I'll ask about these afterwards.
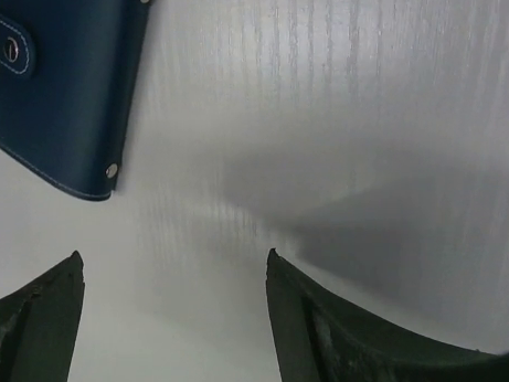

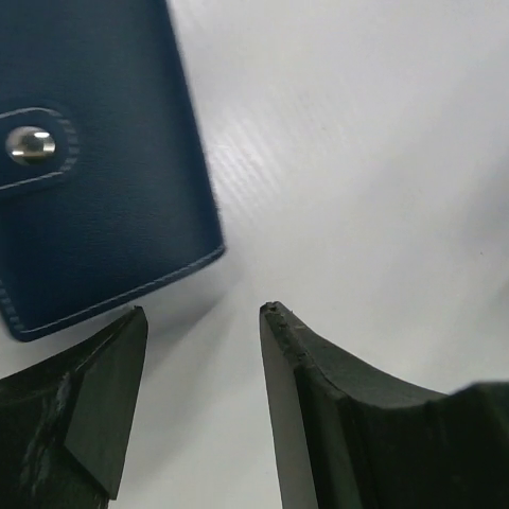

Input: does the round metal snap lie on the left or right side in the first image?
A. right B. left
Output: B.
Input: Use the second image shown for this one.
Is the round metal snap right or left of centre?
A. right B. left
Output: B.
